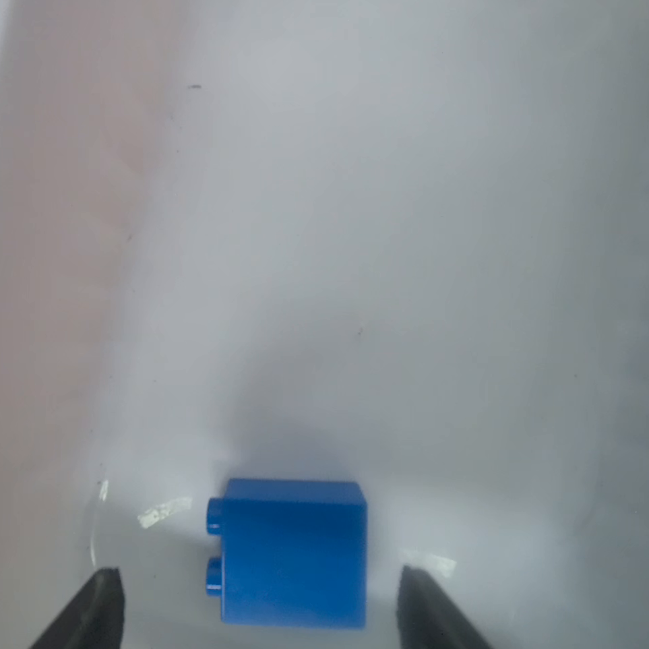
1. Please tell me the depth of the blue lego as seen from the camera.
Approximately 4.7in.
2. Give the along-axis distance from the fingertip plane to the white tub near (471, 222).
Approximately 2.7in.
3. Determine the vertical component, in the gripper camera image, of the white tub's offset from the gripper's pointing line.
2.2in up.
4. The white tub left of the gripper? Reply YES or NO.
NO.
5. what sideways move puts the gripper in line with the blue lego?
0.3in to the right.
